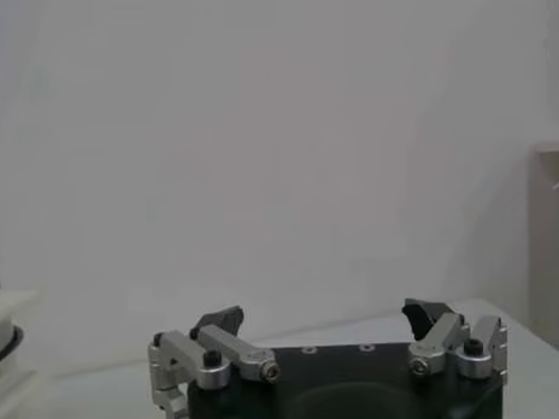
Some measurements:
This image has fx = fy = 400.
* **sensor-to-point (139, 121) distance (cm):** 57.1
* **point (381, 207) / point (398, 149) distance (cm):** 8.8
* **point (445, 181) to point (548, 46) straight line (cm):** 24.3
